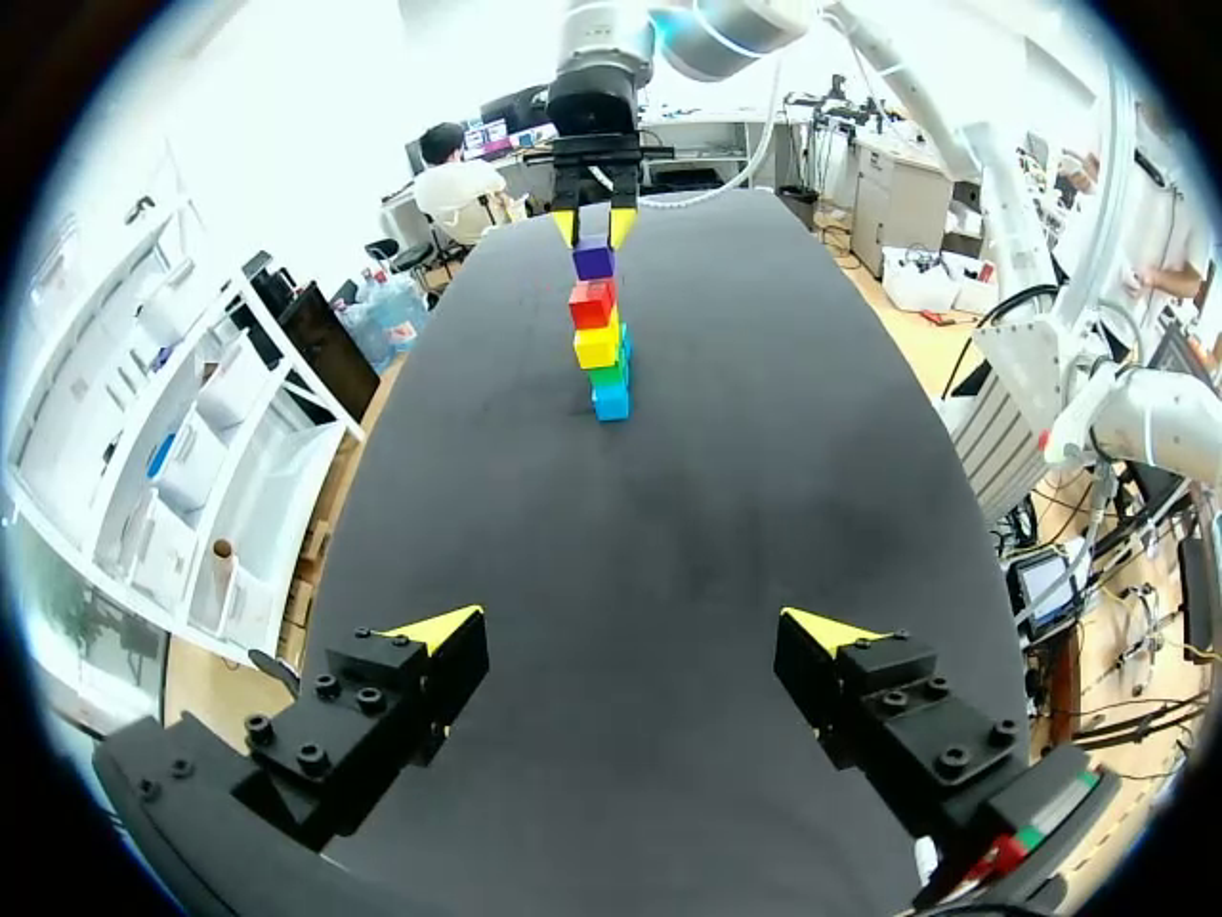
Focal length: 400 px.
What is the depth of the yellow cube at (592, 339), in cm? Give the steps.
Physical size ~ 4.3 cm
Edge pixels: (573, 342), (620, 335)
Size in the image = sqrt((620 - 573)**2 + (342 - 335)**2) = 48 px
Depth = focal length * physical size / size in the image = 400 * 4.3 / 48 = 35.8 cm
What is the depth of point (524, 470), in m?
0.383
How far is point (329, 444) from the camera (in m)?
1.411
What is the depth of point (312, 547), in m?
1.286
